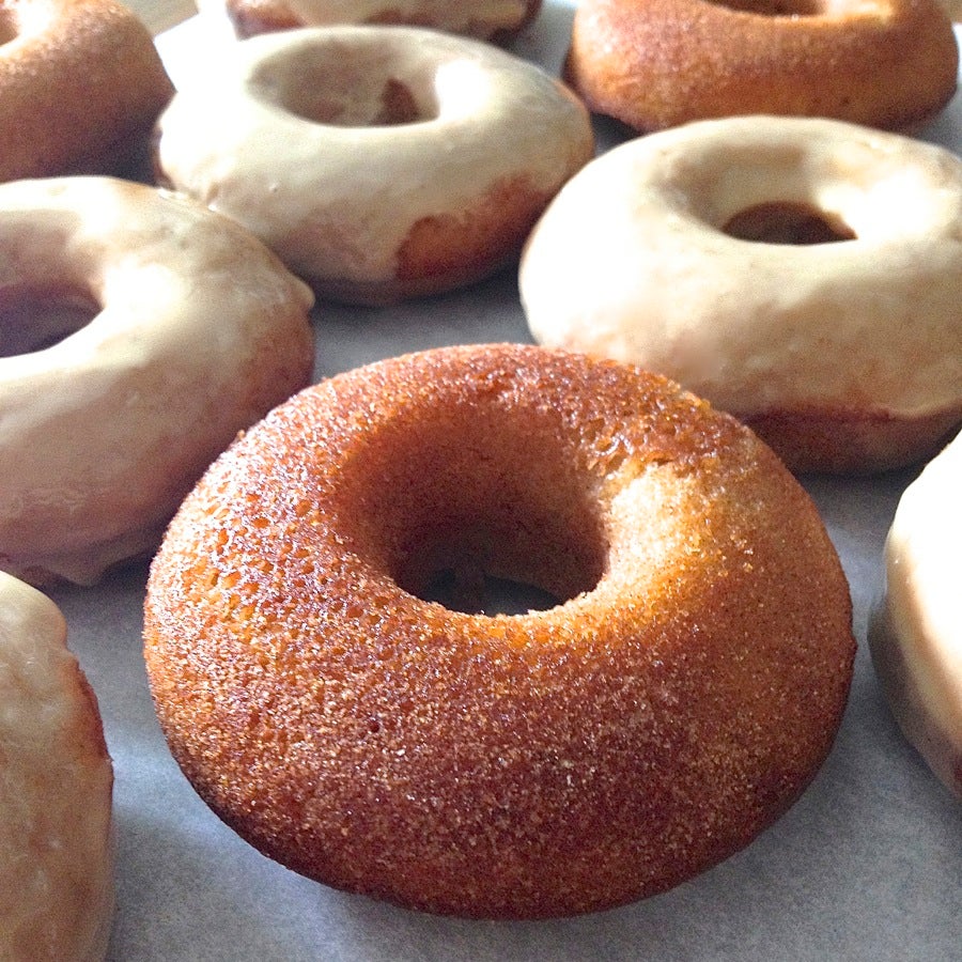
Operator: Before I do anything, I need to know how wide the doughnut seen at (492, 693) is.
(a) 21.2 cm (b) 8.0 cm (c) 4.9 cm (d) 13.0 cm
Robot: (b)
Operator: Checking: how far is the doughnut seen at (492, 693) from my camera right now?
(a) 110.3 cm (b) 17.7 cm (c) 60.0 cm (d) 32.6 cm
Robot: (b)
